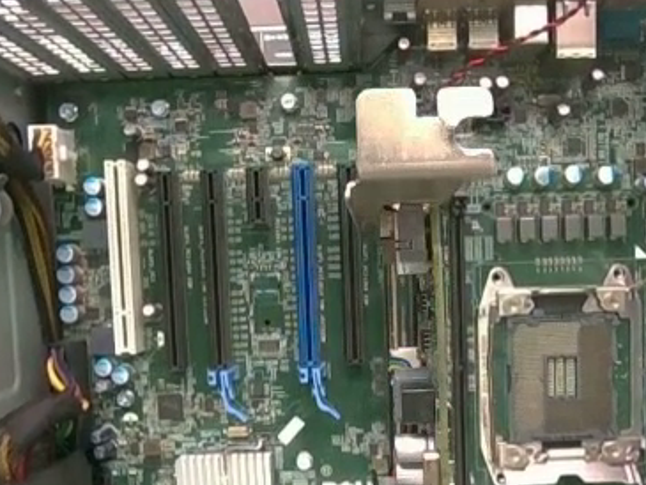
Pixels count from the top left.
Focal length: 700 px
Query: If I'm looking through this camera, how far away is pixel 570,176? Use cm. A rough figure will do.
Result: I'd estimate 31 centimeters.
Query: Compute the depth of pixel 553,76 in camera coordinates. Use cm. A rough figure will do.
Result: It's about 32 centimeters away.
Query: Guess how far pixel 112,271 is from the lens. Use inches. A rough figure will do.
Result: The camera is 12 inches from pixel 112,271.
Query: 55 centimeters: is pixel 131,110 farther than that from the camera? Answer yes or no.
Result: No.
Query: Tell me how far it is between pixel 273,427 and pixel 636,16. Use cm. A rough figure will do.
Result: Roughly 25 centimeters.
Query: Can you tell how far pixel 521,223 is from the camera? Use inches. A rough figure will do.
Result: Depth: 12 inches.
